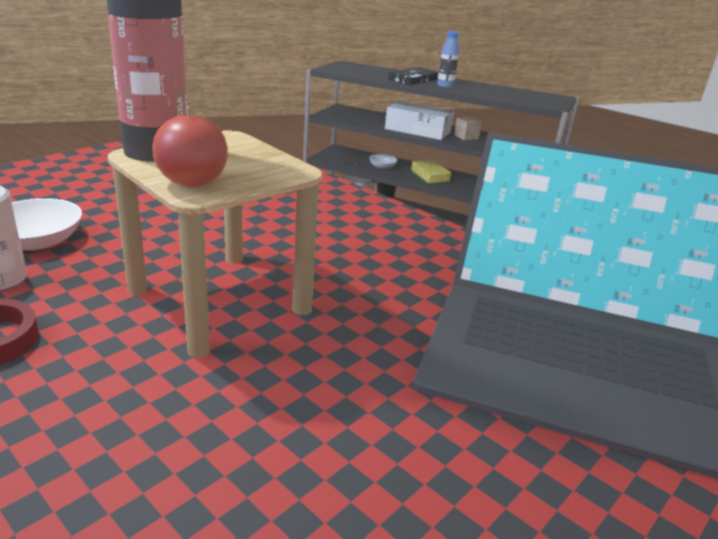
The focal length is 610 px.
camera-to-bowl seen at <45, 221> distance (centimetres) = 90
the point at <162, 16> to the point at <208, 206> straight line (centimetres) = 20
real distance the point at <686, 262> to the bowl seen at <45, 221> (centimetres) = 88
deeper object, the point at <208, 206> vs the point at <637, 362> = point at <637, 362>
